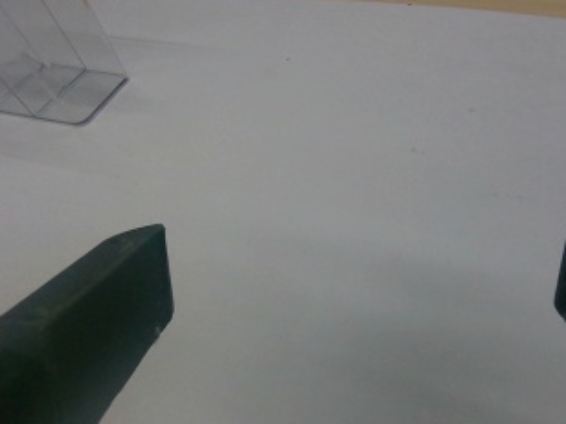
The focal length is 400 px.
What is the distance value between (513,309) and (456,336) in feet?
0.095

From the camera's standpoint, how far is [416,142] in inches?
9.10

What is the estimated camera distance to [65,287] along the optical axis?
6.6cm

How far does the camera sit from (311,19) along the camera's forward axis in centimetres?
33.0

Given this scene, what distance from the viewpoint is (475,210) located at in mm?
197

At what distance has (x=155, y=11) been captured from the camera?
0.380 meters

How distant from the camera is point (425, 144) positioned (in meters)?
0.229

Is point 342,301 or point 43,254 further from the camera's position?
point 43,254

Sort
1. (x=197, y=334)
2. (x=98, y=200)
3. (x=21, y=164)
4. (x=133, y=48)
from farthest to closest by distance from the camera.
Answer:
(x=133, y=48), (x=21, y=164), (x=98, y=200), (x=197, y=334)

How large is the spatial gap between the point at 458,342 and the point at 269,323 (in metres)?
0.082

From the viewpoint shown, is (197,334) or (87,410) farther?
(197,334)

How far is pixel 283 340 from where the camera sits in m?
0.175

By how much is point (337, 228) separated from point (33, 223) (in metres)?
0.173

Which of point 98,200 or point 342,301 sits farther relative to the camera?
point 98,200

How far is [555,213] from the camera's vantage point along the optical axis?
187mm

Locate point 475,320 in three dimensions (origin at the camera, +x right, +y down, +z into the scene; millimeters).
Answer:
(83, 47, 164)

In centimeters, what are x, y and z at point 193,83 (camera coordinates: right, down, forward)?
(-6.4, -9.4, 30.1)

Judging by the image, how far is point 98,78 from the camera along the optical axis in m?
0.322

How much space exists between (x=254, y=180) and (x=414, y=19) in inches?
7.68

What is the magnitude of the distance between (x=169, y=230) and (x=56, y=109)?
157 mm

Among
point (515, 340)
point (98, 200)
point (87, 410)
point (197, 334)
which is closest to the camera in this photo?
point (87, 410)

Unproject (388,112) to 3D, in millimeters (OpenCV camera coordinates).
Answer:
(68, -63, 250)

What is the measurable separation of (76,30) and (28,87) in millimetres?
51
